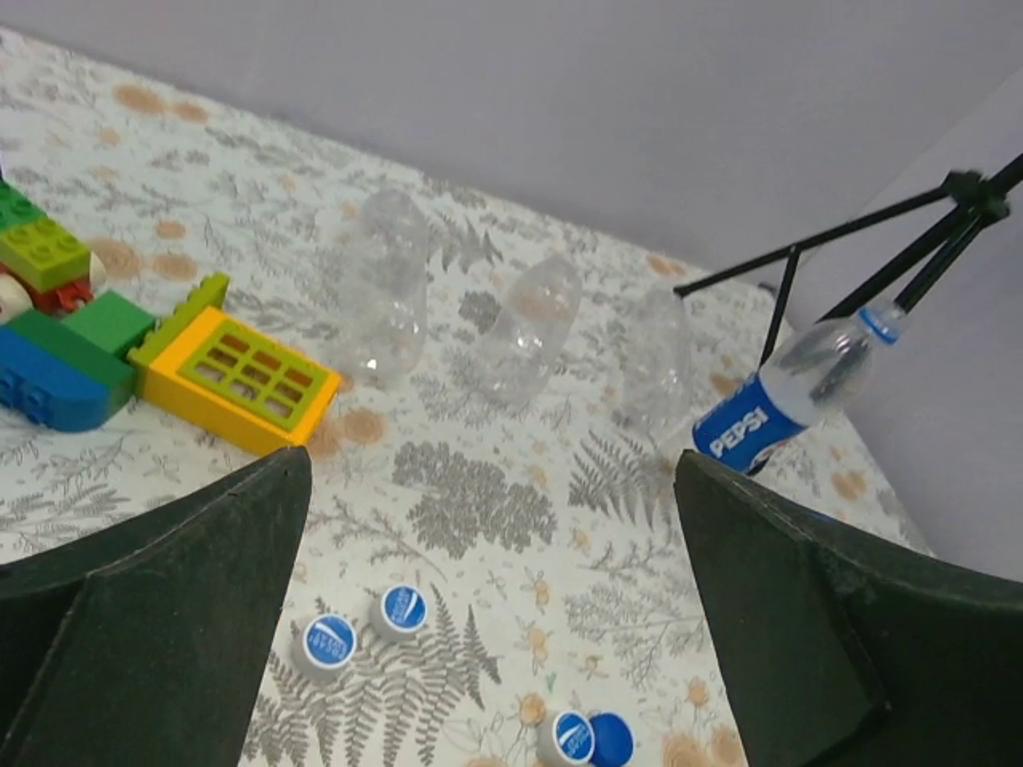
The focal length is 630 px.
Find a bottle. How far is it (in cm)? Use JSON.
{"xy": [819, 368], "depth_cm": 43.8}
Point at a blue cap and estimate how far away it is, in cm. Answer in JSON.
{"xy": [609, 723], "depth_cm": 37.9}
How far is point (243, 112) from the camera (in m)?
0.597
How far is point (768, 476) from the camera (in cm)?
65.2
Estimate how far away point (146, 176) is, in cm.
48.3
